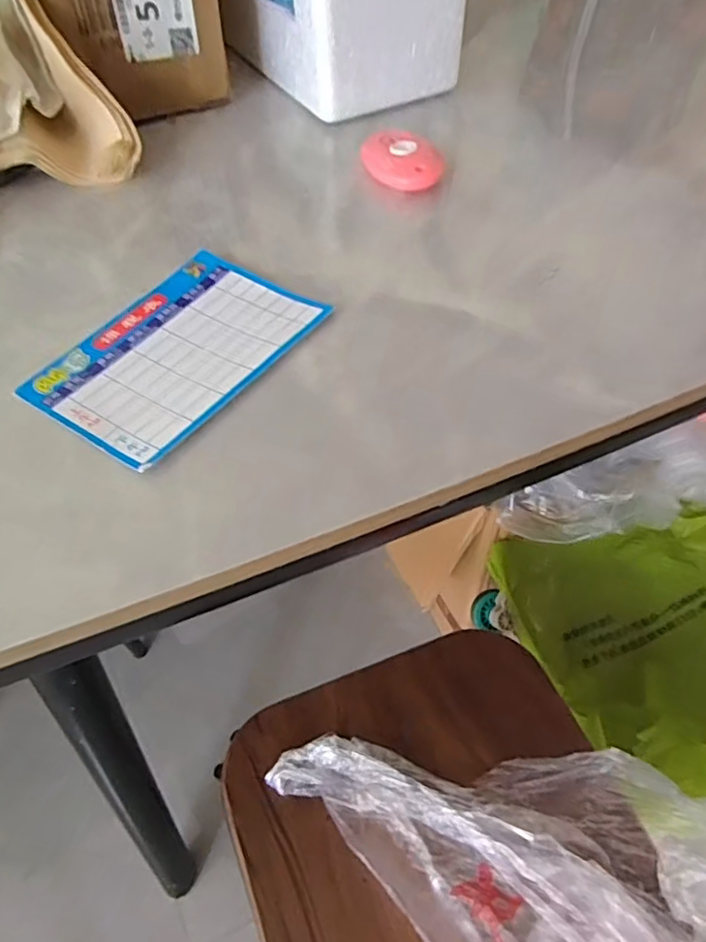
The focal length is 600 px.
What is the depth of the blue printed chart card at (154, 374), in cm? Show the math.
Edges: (17, 395), (330, 307)
True size: about 12.6 cm
Size in the image = sqrt((330 - 17)^2 + (395 - 307)^2) = 325 px
Depth = focal length * true size / size in the image = 600 * 12.6 / 325 = 23.3 cm
